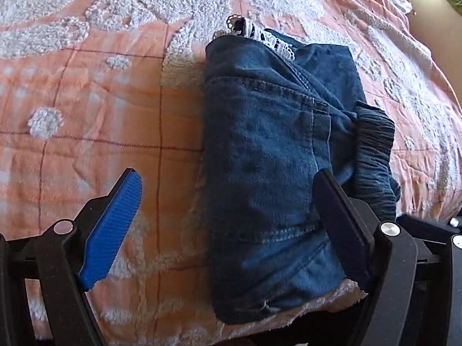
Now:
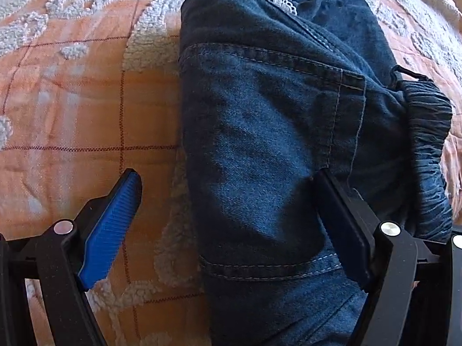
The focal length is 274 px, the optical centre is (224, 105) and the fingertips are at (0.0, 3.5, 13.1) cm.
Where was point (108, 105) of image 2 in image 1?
[151, 112]
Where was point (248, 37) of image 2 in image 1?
[253, 73]
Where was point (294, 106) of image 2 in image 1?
[283, 120]
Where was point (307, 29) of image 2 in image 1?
[296, 72]
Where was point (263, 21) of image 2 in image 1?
[266, 64]
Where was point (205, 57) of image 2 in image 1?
[223, 86]
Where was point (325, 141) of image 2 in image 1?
[307, 143]
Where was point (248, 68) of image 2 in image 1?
[252, 94]
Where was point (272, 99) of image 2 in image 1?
[268, 115]
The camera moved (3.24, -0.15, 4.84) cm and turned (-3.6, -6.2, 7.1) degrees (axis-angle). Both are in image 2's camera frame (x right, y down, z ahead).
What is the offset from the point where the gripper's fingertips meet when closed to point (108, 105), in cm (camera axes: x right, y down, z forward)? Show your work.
Match in image 1: (151, 112)
Lens distortion: small
Corrected for the turn = (151, 112) rotated by (3.6, 6.2, -7.1) degrees = (182, 102)
Disparity in x = 182 - 108 = 74 px
Pixels from centre = 182 - 224 = -42 px
Depth = (focal length · move right - pixels from centre · move ahead) / disparity = (274 · 3.24 - (-42) · 4.84) / 74 = (887.76 - (-203.28)) / 74 = 1091.04 / 74 = 14.7 cm
Right of the camera ≈ -6.6 cm
Down from the camera ≈ 0.0 cm
Offset = (right, down, depth) - fingertips = (-6.6, 0.0, 14.7) - (0.0, 3.5, 13.1) = (-6.6, -3.5, 1.6) cm
Between the fingers? no
